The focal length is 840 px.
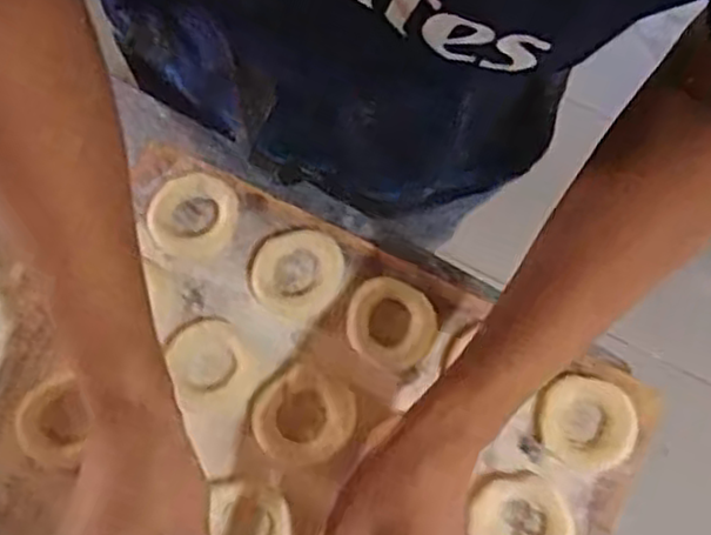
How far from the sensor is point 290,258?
2.014 feet

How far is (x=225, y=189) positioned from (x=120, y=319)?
0.657 feet

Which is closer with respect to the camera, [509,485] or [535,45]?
[535,45]

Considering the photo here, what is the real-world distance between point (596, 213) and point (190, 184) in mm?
300

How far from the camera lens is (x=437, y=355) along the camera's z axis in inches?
23.62

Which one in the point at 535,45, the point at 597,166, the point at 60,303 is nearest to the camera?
the point at 535,45

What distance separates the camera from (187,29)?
0.543 meters

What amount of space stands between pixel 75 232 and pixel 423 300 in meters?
0.264

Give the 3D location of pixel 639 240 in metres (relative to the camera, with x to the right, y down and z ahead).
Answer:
(0.159, -0.015, 0.466)

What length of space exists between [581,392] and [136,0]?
1.310ft

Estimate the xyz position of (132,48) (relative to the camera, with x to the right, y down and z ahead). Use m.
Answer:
(-0.161, -0.158, 0.607)

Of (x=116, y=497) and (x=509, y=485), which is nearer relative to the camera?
(x=116, y=497)

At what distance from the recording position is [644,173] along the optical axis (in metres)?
0.473

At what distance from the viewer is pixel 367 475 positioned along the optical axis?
1.542 feet

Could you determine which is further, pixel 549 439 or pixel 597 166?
pixel 549 439

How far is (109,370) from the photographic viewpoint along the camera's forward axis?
1.426 ft

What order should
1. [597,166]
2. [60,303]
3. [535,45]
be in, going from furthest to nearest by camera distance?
[597,166]
[60,303]
[535,45]

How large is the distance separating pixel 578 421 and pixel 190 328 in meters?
0.285

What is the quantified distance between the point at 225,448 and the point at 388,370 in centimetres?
12.5

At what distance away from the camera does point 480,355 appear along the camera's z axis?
0.485 meters

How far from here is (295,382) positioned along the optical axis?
1.933 ft

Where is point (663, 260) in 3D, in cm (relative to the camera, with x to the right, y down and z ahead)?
(17.1, -0.4, 46.2)

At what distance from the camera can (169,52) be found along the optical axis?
585 mm
